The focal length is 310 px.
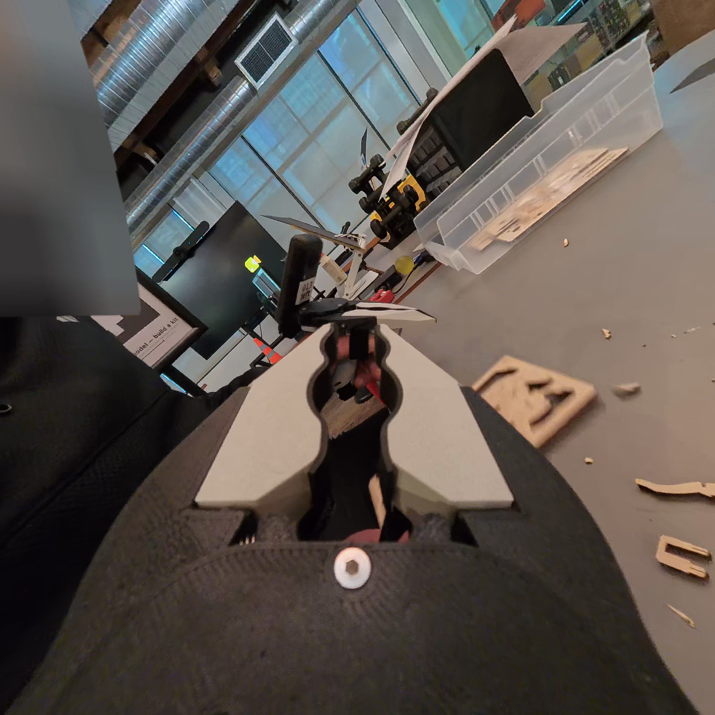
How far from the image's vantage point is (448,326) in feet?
1.312

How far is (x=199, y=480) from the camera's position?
0.067 meters

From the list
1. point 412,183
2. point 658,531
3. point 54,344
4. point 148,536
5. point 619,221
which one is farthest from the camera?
point 412,183

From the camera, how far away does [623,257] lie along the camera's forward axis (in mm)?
262

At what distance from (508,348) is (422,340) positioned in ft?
0.492

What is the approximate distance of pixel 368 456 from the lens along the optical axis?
29.6 cm

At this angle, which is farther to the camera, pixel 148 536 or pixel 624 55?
pixel 624 55

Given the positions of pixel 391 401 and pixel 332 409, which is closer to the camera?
pixel 391 401

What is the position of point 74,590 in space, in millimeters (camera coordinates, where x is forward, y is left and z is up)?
(160, 146, -121)

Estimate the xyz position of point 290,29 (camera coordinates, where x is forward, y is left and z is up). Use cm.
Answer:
(335.2, 72.9, 360.3)

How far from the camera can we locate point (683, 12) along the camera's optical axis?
2058 millimetres

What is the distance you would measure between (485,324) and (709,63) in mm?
493

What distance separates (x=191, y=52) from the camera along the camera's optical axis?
2.577 meters

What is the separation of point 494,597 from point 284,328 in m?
0.362

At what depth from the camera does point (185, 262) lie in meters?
3.449

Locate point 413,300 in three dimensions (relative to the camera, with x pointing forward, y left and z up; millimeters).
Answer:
(580, -106, 109)

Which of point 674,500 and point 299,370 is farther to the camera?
point 674,500

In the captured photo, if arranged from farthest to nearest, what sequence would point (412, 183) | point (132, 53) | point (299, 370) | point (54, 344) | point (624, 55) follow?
point (132, 53) → point (412, 183) → point (624, 55) → point (54, 344) → point (299, 370)

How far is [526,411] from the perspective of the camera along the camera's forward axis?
0.215m

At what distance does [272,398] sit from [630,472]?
17.4cm

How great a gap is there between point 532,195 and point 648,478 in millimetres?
389

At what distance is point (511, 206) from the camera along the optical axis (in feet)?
1.341

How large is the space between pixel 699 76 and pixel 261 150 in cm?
515.9
